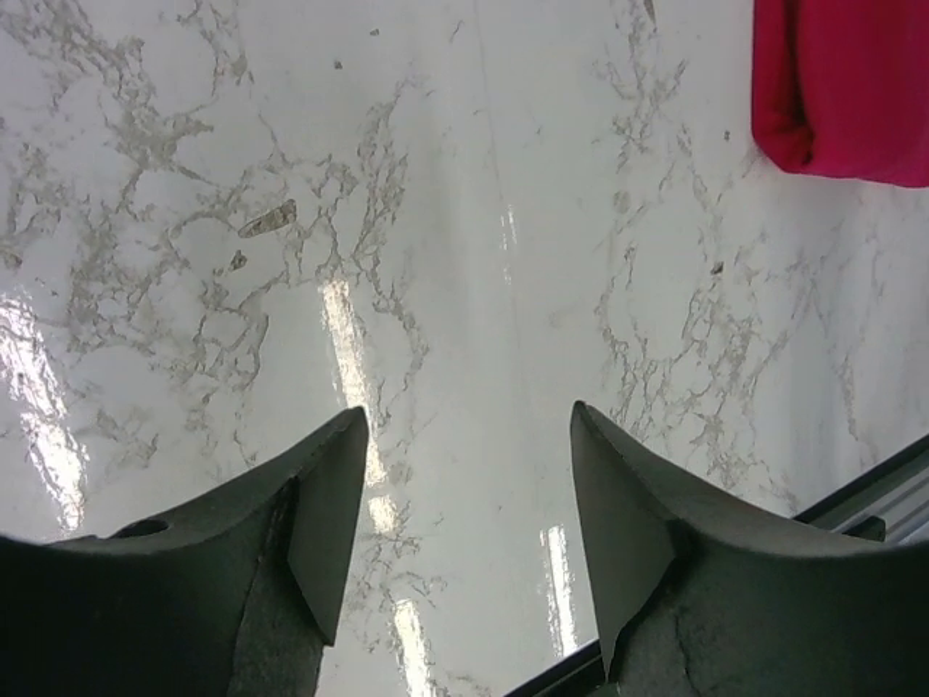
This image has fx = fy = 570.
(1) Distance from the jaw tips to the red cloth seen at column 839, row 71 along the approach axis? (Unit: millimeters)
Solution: 266 mm.
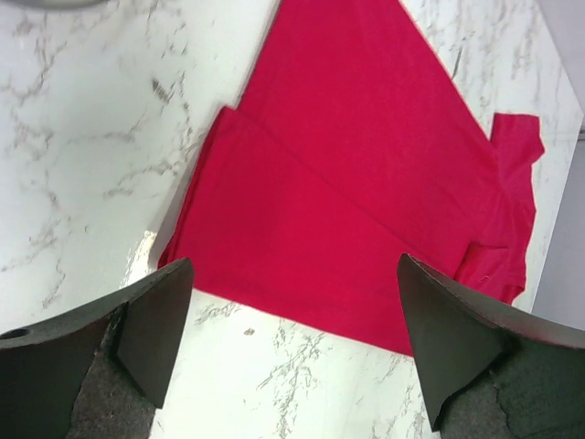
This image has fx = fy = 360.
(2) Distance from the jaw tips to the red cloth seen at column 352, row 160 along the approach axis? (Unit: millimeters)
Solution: 178 mm.
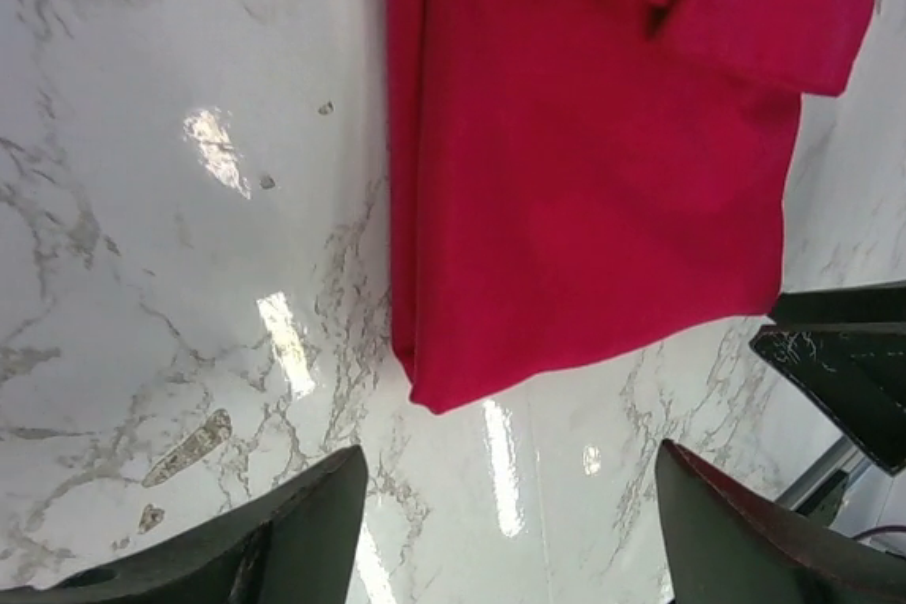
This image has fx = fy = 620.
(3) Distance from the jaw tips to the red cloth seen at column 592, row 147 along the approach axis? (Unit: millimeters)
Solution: 94 mm.
